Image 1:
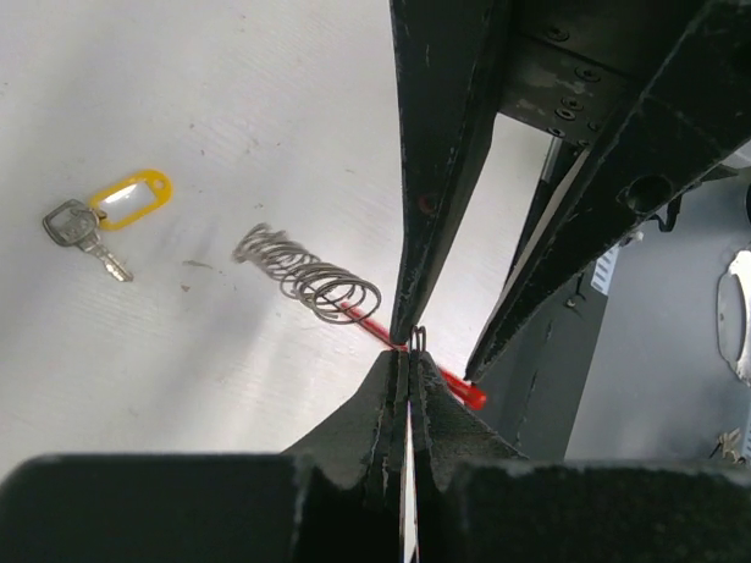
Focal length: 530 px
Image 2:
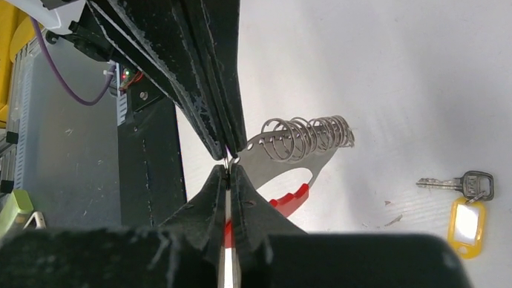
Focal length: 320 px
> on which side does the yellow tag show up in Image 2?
right
